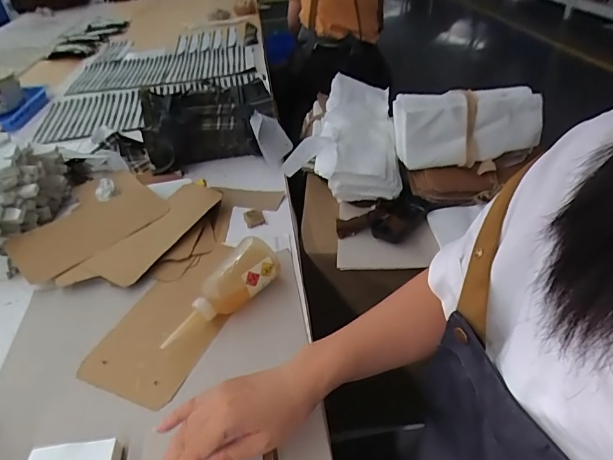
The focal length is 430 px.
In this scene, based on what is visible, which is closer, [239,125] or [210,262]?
[210,262]

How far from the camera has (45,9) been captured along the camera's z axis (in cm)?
207.8

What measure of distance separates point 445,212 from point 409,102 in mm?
189

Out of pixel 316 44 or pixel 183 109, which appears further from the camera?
pixel 316 44

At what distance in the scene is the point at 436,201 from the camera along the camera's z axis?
68.8 centimetres

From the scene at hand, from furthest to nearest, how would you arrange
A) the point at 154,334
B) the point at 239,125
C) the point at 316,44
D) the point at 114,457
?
the point at 316,44 > the point at 239,125 > the point at 154,334 > the point at 114,457

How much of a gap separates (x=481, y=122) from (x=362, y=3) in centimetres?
118.1

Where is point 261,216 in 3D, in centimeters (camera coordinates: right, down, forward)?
(-7.3, -2.1, 69.4)

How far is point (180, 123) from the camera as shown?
31.28 inches

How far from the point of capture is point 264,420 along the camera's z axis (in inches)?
14.32

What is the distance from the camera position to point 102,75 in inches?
60.95

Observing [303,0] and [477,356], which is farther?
[303,0]

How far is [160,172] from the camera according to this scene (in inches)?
31.52

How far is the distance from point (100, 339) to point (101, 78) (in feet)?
4.407

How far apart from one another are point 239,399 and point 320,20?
1.689m

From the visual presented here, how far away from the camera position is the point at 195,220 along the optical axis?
68.1 cm

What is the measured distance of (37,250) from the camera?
24.03 inches

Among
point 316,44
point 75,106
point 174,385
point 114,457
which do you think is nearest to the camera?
point 114,457

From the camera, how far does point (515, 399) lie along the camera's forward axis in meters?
0.272

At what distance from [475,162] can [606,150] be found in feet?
1.476

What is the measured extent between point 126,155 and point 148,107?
0.107 meters

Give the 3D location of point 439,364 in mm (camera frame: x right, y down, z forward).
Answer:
(119, 120, 381)

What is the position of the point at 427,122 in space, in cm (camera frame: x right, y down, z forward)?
(19.6, -17.4, 68.6)
